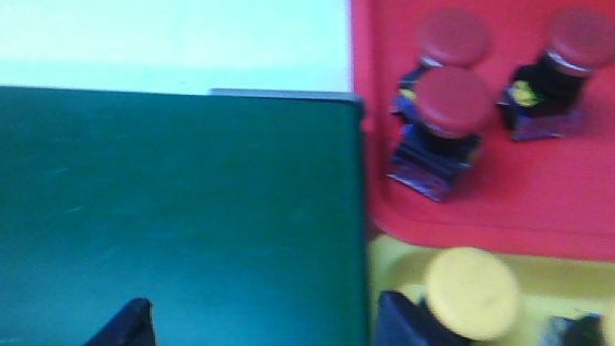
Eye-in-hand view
Operator: If a pan meant to centre the red tray @ (539, 197) went the right way but far too far, which edge of the view would the red tray @ (539, 197) drift toward, left or right?
Options: left | right
Robot: left
Operator: Because of the red tray @ (539, 197), which side of the frame is the risky lane, left or right?
Options: left | right
Robot: right
